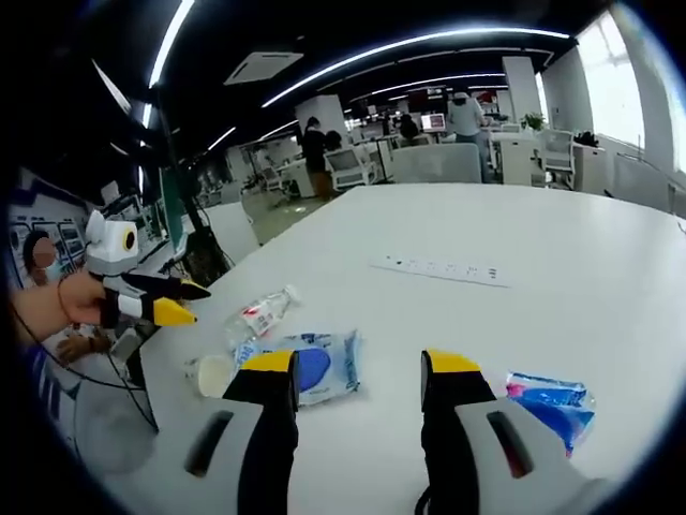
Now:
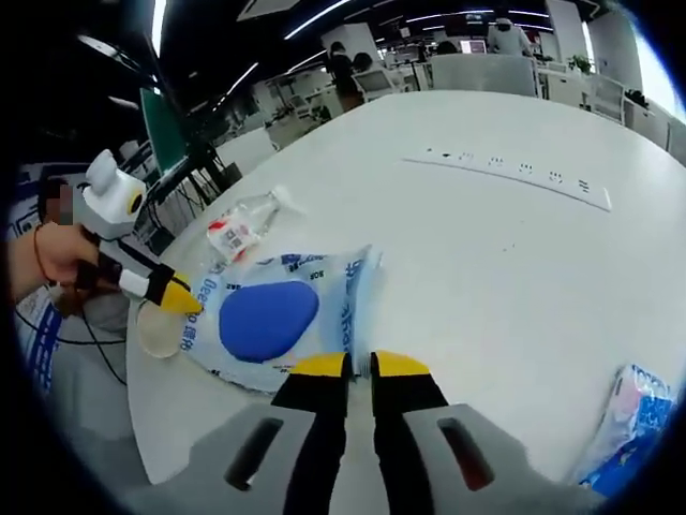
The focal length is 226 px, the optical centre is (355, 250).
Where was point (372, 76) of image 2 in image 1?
[342, 155]
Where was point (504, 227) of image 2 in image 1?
[430, 312]
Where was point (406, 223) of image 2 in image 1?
[374, 313]
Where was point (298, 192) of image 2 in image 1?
[297, 287]
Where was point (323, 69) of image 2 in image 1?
[293, 138]
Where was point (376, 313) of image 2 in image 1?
[362, 362]
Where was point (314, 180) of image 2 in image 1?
[308, 278]
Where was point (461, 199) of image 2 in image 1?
[406, 296]
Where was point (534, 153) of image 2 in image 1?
[461, 252]
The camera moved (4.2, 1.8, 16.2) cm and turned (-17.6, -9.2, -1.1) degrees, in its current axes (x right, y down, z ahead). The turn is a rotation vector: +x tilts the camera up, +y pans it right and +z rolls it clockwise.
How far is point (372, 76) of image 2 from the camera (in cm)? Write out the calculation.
Match in image 1: (342, 155)
Lens distortion: too large to triangulate
Estimated depth ≈ 194.0 cm
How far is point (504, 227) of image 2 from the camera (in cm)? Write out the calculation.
Match in image 1: (430, 312)
Lens distortion: too large to triangulate
Estimated depth ≈ 16.6 cm
